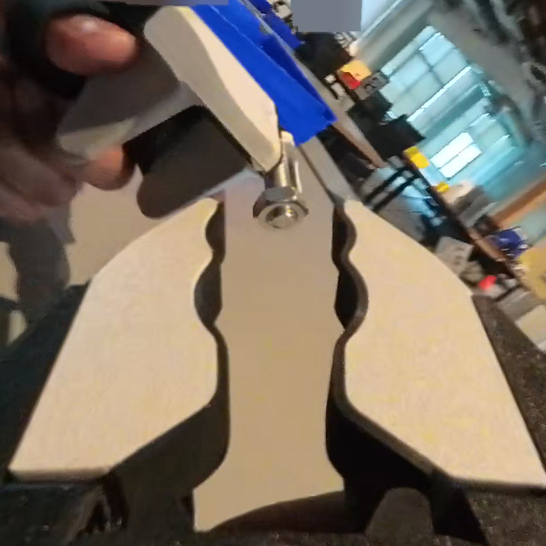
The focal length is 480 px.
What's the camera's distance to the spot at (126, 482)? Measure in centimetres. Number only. 6.6
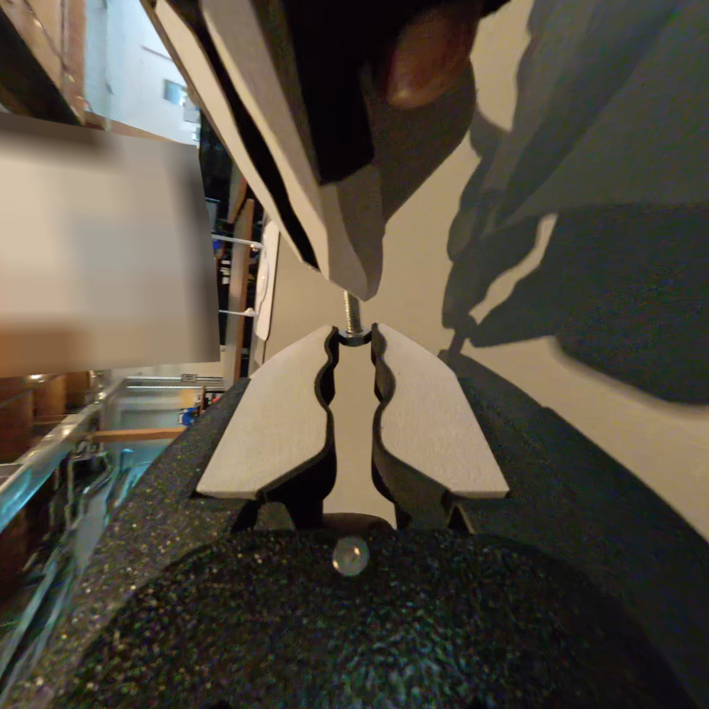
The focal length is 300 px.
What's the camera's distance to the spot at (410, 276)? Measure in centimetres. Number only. 18.7
